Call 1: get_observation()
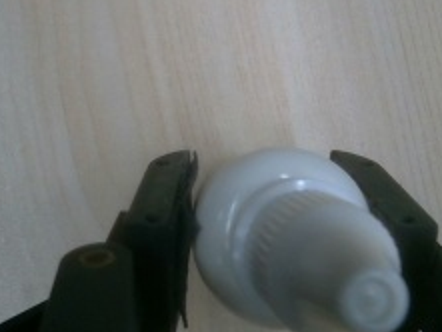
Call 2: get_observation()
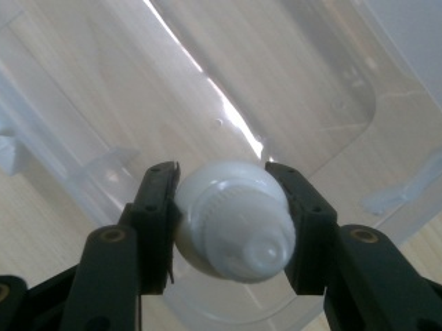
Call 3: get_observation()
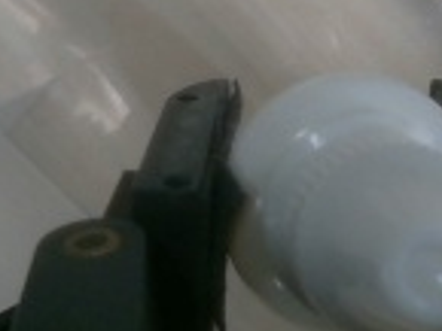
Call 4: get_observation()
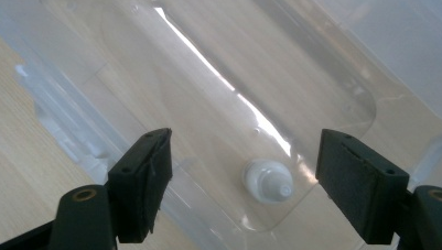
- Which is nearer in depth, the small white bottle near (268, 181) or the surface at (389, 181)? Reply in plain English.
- Between the surface at (389, 181) and the small white bottle near (268, 181), the nearer to the camera turns out to be the surface at (389, 181).
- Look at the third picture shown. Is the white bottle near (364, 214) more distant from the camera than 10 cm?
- no
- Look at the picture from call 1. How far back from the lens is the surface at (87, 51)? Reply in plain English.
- The depth of the surface at (87, 51) is 11.8 cm.
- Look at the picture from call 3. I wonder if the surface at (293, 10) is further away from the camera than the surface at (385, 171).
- yes
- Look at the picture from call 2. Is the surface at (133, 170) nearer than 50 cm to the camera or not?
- yes
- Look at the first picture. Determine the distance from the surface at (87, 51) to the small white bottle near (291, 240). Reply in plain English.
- The segment joining the surface at (87, 51) and the small white bottle near (291, 240) has a length of 8.0 cm.
